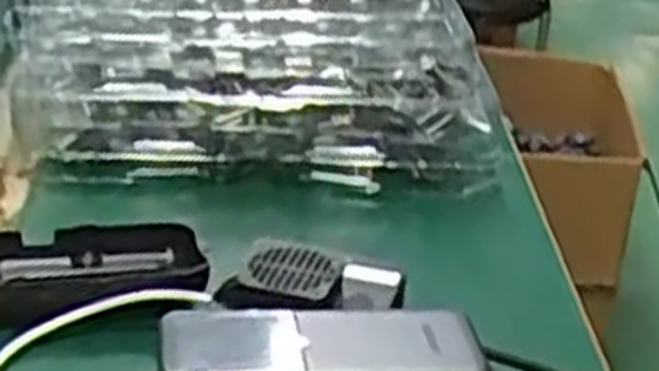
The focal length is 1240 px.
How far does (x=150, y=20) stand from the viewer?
0.75 metres

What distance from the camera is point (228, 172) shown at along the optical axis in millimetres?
720

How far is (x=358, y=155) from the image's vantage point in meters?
0.72

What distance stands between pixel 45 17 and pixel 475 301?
310 millimetres

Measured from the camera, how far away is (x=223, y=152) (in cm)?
71.7

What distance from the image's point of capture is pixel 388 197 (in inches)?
28.53

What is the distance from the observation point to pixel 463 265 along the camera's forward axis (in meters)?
0.66

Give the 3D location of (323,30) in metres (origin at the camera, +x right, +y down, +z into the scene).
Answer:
(-0.004, -0.094, 0.753)

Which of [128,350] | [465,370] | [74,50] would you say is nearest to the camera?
[465,370]

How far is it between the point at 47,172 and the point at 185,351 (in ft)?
0.84

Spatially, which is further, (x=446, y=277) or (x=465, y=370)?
(x=446, y=277)

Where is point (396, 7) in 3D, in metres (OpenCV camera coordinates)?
(0.042, -0.112, 0.784)

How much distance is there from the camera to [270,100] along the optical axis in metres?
0.71

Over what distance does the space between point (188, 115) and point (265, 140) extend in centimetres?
4.7

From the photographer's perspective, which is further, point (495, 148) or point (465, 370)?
point (495, 148)

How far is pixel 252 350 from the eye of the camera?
1.578 feet

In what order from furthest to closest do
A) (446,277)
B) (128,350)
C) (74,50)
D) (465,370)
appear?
1. (74,50)
2. (446,277)
3. (128,350)
4. (465,370)

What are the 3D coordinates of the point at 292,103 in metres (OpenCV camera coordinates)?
(-0.022, -0.047, 0.713)

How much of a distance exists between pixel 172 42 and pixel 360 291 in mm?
233

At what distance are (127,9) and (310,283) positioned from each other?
288 millimetres

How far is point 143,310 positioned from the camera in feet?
1.88

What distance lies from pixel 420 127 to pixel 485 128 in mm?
40

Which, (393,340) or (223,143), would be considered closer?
(393,340)
